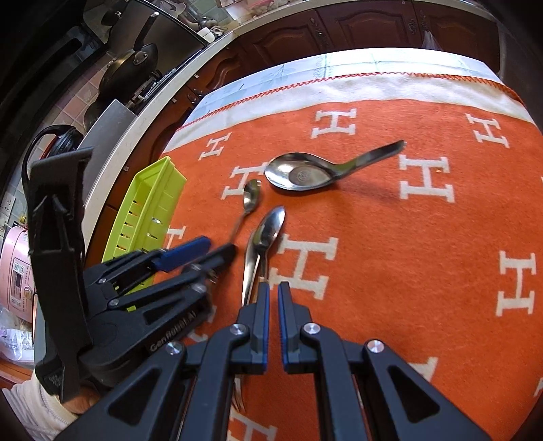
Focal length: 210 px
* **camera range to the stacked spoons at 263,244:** 15.9 cm
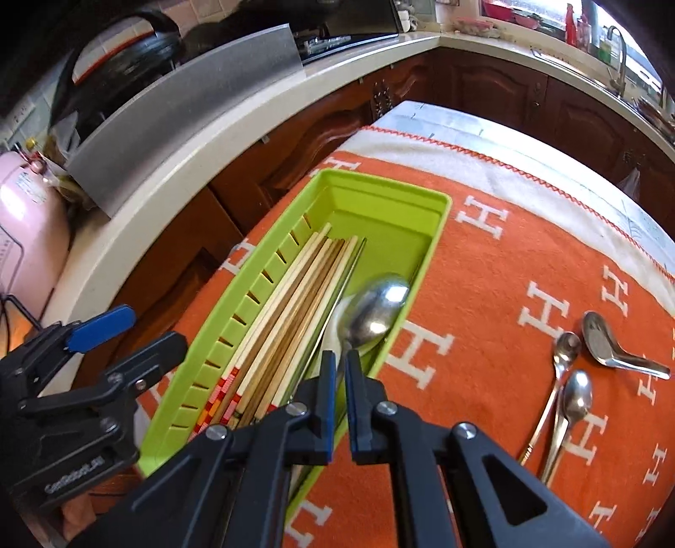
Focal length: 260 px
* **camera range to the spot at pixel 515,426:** 12.9 cm
